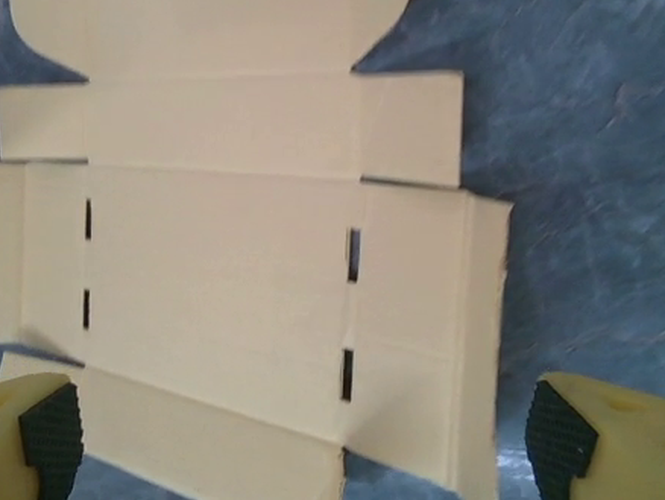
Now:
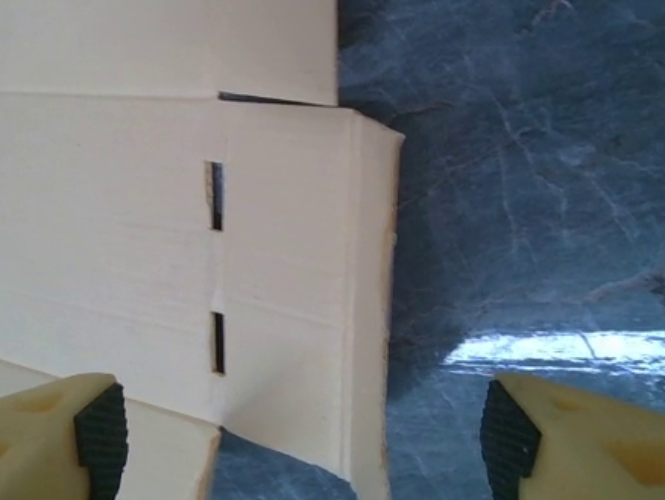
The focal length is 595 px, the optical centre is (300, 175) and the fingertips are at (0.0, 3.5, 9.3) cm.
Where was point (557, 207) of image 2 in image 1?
[631, 264]
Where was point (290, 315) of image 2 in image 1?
[411, 351]
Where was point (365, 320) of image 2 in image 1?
[475, 356]
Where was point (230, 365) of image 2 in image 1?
[355, 393]
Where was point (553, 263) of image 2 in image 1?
[629, 309]
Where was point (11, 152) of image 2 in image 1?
[185, 216]
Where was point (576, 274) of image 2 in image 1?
[648, 318]
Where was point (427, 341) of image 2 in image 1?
[525, 374]
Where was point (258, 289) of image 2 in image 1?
[384, 330]
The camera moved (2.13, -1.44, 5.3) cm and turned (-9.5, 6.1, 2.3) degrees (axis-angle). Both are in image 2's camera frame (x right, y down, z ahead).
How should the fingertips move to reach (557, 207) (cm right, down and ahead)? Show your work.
Same point in image 1: (631, 264)
Lens distortion: small
With the camera's turn undone = (631, 264) rotated by (9.5, -6.1, -2.3) degrees = (551, 151)
Disparity in y = 151 - 207 = -56 px
Pixels from centre = 151 - 175 = -24 px
Depth = (focal length * move down - pixels from centre * move ahead) / disparity = (595 * (-1.44) - (-24) * 5.3) / (-56) = (-856.8 - (-127.2)) / (-56) = -729.6 / (-56) = 13.0 cm
Right of the camera = (x - centre x) * depth / focal length = (557 - 300) * 13.0 / 595 = 5.6 cm
Down from the camera = (y - centre y) * depth / focal length = (207 - 175) * 13.0 / 595 = 0.7 cm
Offset = (right, down, depth) - fingertips = (5.6, 0.7, 13.0) - (0.0, 3.5, 9.3) = (5.6, -2.8, 3.7) cm
Between the fingers? no
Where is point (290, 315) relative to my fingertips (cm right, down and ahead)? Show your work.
Same point in image 1: (411, 351)
Lens distortion: small
With the camera's turn undone = (411, 351) rotated by (9.5, -6.1, -2.3) degrees = (348, 243)
Disparity in y = 243 - 315 = -72 px
Pixels from centre = 243 - 175 = 68 px
Depth = (focal length * move down - pixels from centre * move ahead) / disparity = (595 * (-1.44) - 68 * 5.3) / (-72) = (-856.8 - 360.4) / (-72) = -1217.2 / (-72) = 16.9 cm
Right of the camera = (x - centre x) * depth / focal length = (290 - 300) * 16.9 / 595 = -0.3 cm
Down from the camera = (y - centre y) * depth / focal length = (315 - 175) * 16.9 / 595 = 4.0 cm
Offset = (right, down, depth) - fingertips = (-0.3, 4.0, 16.9) - (0.0, 3.5, 9.3) = (-0.3, 0.5, 7.6) cm
Between the fingers? no
